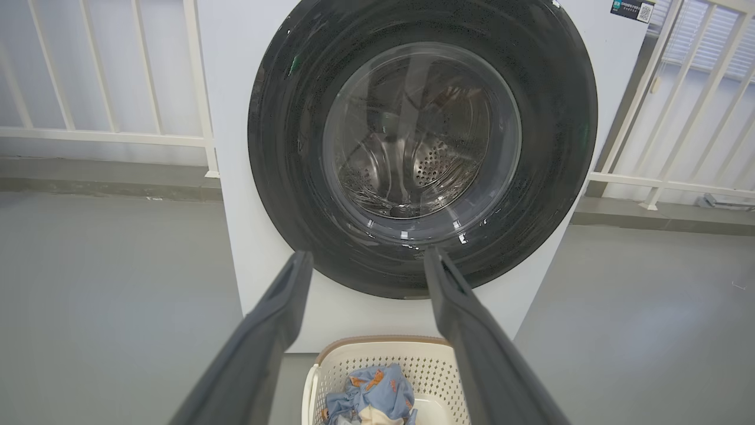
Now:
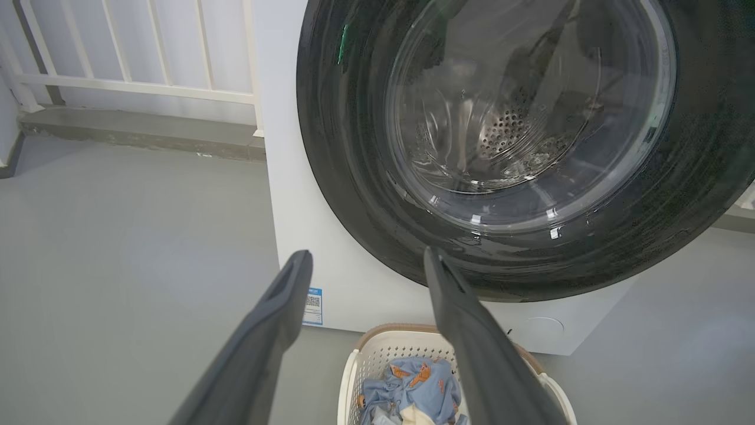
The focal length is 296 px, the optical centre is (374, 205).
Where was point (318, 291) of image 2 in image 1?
hidden
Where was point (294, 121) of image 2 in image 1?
[247, 166]
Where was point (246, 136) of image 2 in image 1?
[198, 178]
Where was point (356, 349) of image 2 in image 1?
[316, 364]
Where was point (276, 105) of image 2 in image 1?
[231, 154]
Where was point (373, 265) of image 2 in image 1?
[326, 287]
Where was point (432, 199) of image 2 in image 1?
[369, 223]
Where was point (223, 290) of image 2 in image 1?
[182, 331]
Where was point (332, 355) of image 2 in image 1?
[296, 378]
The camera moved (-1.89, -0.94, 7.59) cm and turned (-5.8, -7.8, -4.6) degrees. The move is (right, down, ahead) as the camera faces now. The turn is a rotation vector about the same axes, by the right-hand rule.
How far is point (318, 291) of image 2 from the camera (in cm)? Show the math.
In image 1: hidden, so can't triangulate
Estimated depth ≈ 51.5 cm
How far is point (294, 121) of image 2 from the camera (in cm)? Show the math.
In image 1: (247, 166)
Lens distortion: small
Corrected for the turn = (247, 166) rotated by (5.8, 7.8, 4.6) degrees = (295, 129)
Disparity in y = 129 − 121 = 8 px, too small to triangulate
Estimated depth ≈ 35.2 cm
